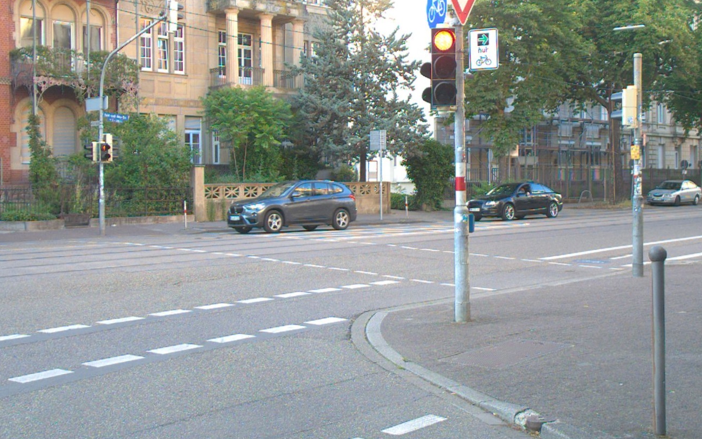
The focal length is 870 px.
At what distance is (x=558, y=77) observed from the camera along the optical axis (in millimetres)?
42229

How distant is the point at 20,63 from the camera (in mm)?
34059

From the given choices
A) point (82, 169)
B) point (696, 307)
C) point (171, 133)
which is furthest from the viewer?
point (82, 169)

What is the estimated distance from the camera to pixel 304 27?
42131 millimetres

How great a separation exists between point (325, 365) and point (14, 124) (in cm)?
2989

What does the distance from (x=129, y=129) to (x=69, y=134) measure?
418 centimetres

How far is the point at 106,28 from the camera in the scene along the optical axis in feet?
121

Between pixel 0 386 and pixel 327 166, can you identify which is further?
pixel 327 166

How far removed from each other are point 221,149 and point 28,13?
9932 mm

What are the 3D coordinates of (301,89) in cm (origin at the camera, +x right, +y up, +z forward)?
(-243, 603, 4206)

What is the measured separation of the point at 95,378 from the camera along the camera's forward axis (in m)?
7.06

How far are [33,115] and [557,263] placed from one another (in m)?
22.8

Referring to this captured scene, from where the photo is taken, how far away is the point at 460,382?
22.1 feet

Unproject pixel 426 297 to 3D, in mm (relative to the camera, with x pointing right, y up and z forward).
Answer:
(1041, -1026, 12033)

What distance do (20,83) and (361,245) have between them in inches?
749

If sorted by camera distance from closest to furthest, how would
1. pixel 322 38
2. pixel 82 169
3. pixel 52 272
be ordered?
pixel 52 272 → pixel 82 169 → pixel 322 38

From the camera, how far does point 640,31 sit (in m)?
43.5

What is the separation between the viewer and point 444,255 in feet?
59.2

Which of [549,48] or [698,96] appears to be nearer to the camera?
[549,48]

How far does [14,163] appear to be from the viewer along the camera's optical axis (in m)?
34.2

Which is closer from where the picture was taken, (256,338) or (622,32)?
(256,338)

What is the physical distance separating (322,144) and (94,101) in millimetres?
10250

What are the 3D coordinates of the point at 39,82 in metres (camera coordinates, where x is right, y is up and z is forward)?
(-11.73, 4.92, 32.73)
